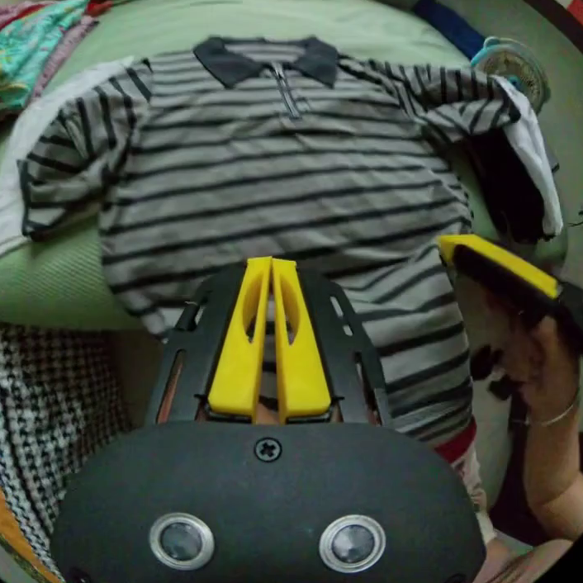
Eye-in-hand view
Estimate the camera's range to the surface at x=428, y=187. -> That's 12.8 in.
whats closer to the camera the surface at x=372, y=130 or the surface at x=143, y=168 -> The surface at x=143, y=168, it seems.
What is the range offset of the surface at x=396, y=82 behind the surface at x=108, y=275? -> My estimate is 4.5 in.
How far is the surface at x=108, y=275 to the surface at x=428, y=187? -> approx 19.4 in
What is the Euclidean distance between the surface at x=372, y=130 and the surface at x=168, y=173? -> About 13.6 in apart.
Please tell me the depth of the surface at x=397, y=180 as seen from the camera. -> 12.7 in.
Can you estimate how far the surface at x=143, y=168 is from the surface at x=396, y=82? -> My estimate is 21.1 in.
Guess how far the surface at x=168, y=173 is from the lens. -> Close to 10.1 in.
